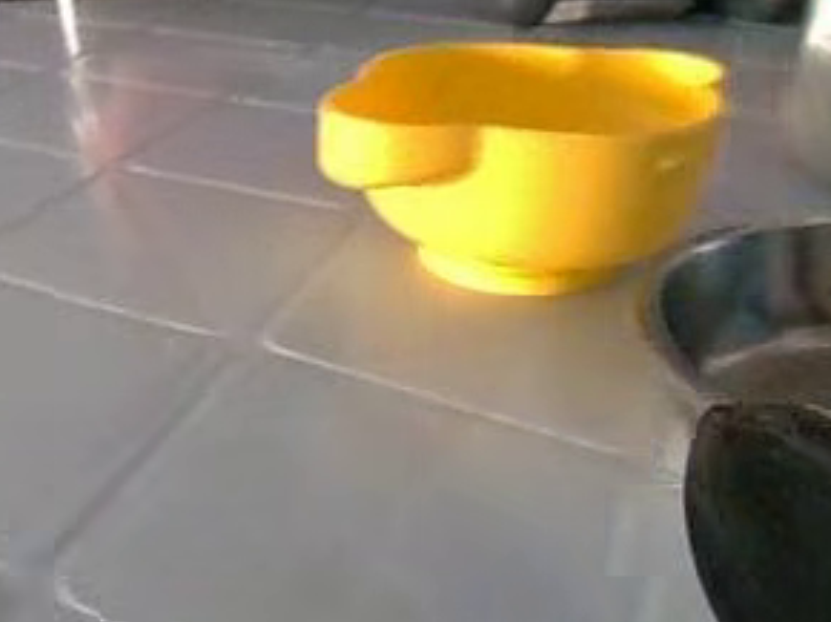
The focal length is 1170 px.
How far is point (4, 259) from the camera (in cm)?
36.9
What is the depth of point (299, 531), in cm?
23.8
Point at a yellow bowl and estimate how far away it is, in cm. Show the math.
Pixel: (534, 167)
Opposite edges: (320, 160), (704, 177)
Apparent span = √((704 - 320)² + (177 - 160)²) = 384 px
Physical span ≈ 10.5 cm
Depth = focal length × physical span / apparent span = 1170 × 10.5 / 384 = 32.0 cm
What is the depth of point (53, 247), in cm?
37.8
